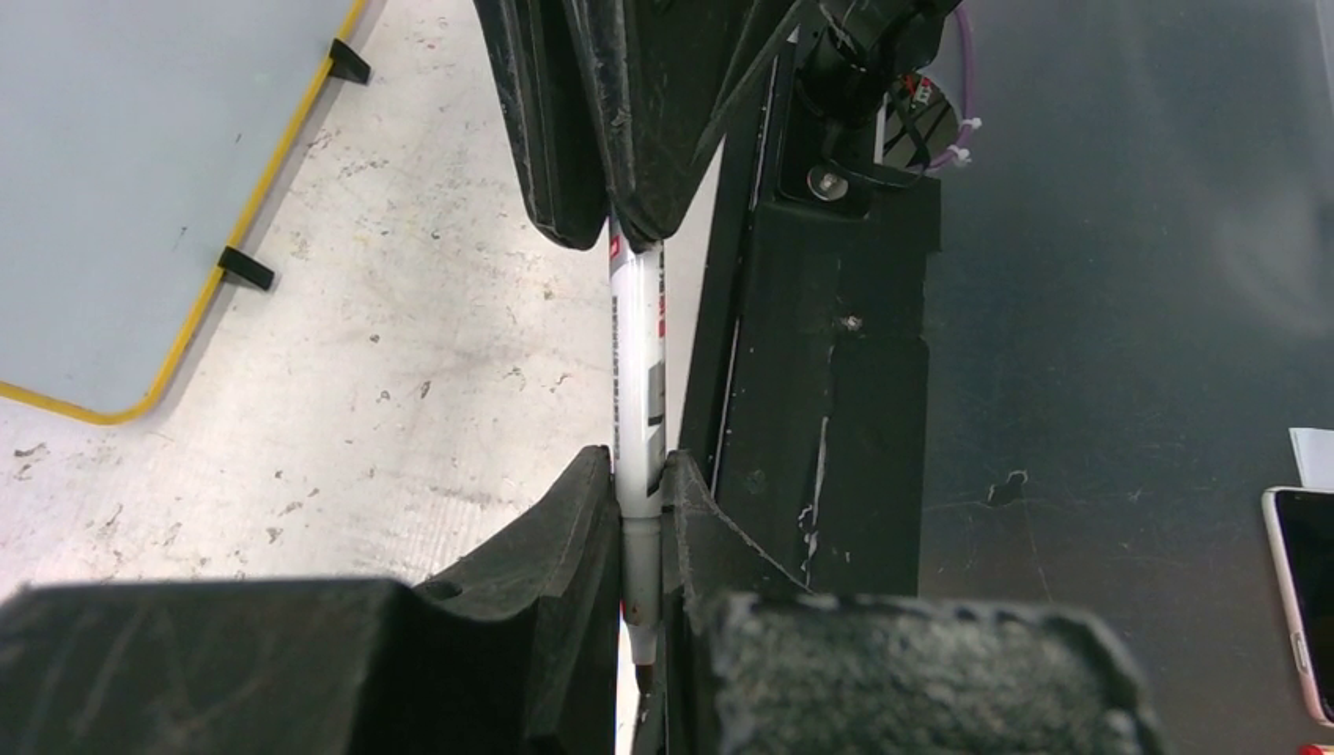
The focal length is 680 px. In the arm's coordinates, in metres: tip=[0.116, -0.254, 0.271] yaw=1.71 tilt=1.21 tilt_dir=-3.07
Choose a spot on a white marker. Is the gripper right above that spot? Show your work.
White marker: at (636, 263)
Where the gripper would land: (639, 463)
Offset right in the image ≈ -0.006 m
Offset up in the image ≈ 0.028 m
Image right, in the arm's axes = (cos(yaw), sin(yaw)) = (cos(1.71), sin(1.71)) = (-0.139, 0.990)
Image up, in the arm's axes = (-sin(yaw), cos(yaw)) = (-0.990, -0.139)
Move = offset right × image right + offset up × image up = -0.006 × (-0.139, 0.990) + 0.028 × (-0.990, -0.139) = (-0.027, -0.010) m
Goal = tip + move = (0.116, -0.254) + (-0.027, -0.010) = (0.089, -0.264) m
Distance to move = √((-0.027)² + (-0.010)²) = 0.029 m
Lined up (within 0.02 m)? 0.029 ≥ 0.02, so no
